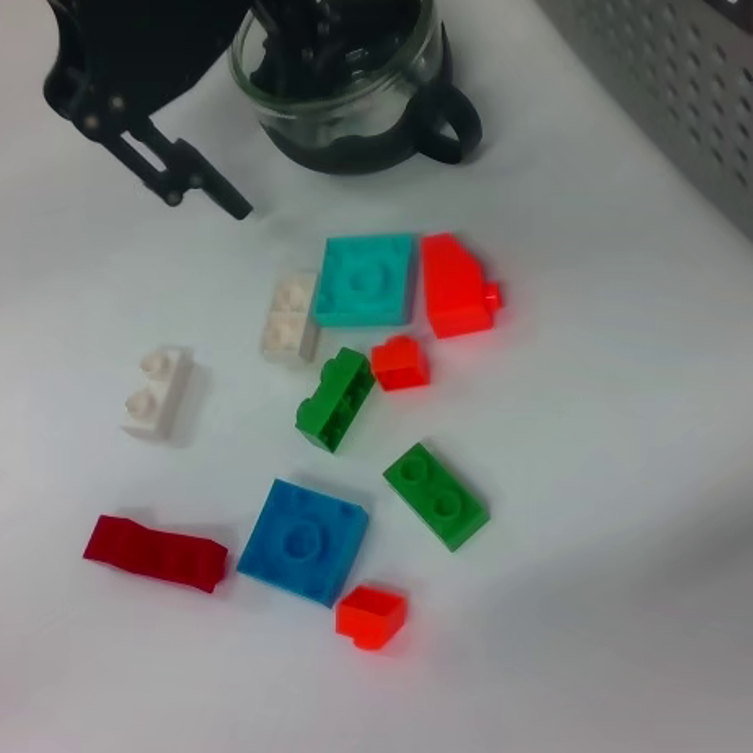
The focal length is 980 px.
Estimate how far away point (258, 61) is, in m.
0.358
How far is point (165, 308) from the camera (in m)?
0.372
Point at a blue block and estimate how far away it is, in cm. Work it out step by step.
Pixel: (303, 543)
Edges: (256, 522), (353, 561)
Size in pixels = sqrt((353 - 256)^2 + (561 - 522)^2) = 105 px
Real size ≈ 3.3 cm
Distance = focal length * real size / size in pixels = 980 * 3.3 / 105 = 30.8 cm
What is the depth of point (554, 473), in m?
0.296
